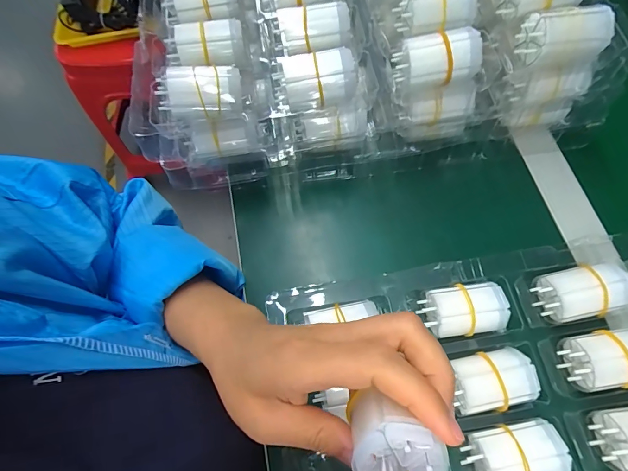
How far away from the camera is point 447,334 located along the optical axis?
0.28m

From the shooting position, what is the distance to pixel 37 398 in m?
0.17

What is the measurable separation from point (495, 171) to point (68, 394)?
15.19 inches

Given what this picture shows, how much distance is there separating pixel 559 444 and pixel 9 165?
1.351 feet

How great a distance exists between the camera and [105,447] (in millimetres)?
194

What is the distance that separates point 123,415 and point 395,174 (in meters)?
0.29

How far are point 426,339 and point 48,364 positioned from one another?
18.0 centimetres

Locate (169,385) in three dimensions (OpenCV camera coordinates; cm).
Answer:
(-9.3, 9.7, 23.6)

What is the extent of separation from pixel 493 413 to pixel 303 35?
0.32 meters

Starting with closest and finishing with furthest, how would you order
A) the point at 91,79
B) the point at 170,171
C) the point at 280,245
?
1. the point at 170,171
2. the point at 280,245
3. the point at 91,79

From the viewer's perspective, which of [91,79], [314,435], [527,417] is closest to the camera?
[314,435]

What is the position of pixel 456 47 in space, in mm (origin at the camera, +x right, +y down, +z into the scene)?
(107, -140, 273)

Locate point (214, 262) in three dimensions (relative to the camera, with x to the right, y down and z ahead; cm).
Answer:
(-7.5, 2.0, 27.5)

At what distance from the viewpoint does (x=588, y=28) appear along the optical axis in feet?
0.90

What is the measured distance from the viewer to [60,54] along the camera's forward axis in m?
0.72

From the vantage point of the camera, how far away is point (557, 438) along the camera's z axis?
24.8 centimetres

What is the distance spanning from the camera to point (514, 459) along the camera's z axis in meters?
0.24

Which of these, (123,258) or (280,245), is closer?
(123,258)

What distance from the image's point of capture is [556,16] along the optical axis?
0.27m

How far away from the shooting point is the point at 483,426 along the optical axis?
26.0 centimetres

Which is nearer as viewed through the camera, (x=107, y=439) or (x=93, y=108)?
(x=107, y=439)

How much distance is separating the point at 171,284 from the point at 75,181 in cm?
9.3

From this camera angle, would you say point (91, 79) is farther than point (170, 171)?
Yes
